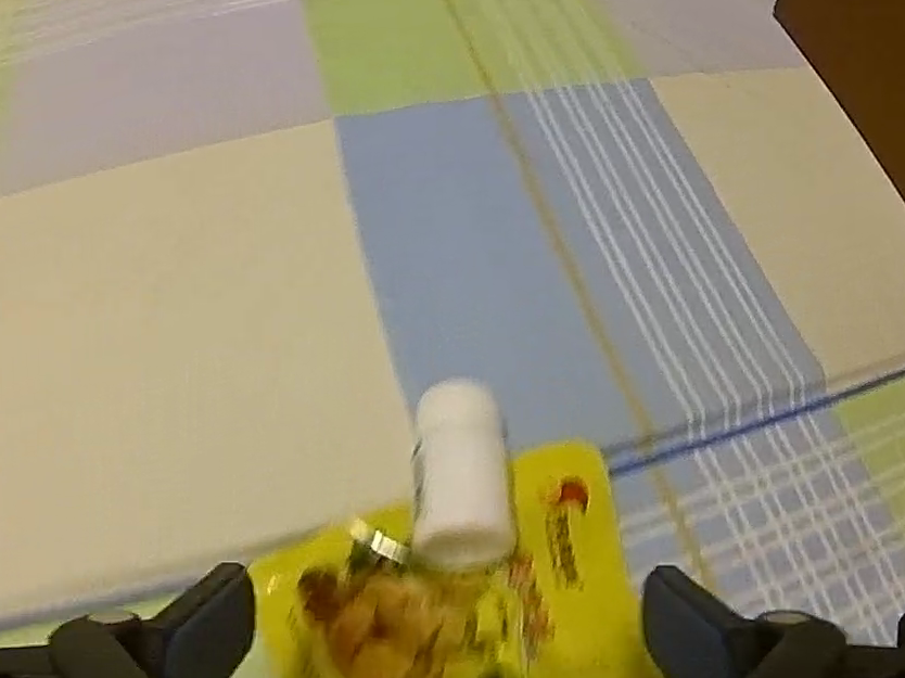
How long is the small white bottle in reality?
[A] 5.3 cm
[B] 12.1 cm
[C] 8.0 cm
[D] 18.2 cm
[A]
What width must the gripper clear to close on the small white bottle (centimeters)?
2.5 cm
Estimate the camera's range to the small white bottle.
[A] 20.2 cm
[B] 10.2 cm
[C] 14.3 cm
[A]
